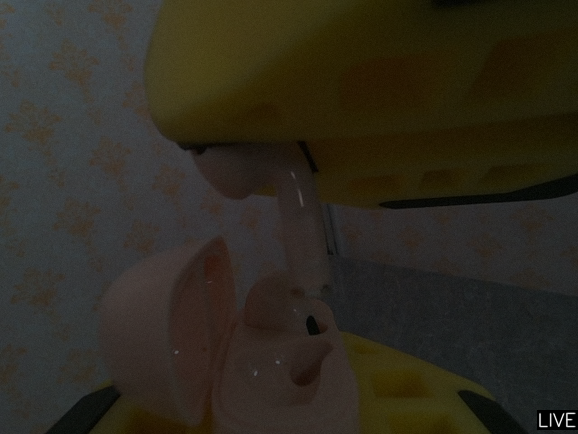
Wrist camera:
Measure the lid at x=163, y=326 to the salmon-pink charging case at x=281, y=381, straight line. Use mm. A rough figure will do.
23 mm
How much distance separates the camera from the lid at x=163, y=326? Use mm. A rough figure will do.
48 mm
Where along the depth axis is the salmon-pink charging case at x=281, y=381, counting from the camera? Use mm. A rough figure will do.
60 mm
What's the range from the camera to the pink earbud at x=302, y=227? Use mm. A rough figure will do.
58 mm
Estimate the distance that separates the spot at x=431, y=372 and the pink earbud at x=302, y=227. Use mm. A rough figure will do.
37 mm
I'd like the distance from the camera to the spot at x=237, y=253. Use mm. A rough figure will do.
674 mm
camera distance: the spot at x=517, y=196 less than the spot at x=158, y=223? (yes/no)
yes
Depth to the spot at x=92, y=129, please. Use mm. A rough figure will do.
468 mm
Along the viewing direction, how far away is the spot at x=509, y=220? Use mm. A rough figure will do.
605 mm
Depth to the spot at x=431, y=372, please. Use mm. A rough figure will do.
65 mm
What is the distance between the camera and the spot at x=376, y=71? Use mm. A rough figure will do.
37 mm
